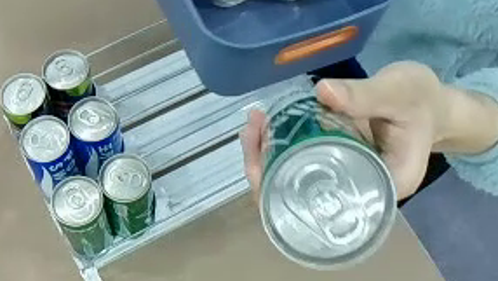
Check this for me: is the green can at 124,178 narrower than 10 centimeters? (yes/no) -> Yes
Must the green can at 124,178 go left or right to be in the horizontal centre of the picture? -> Right
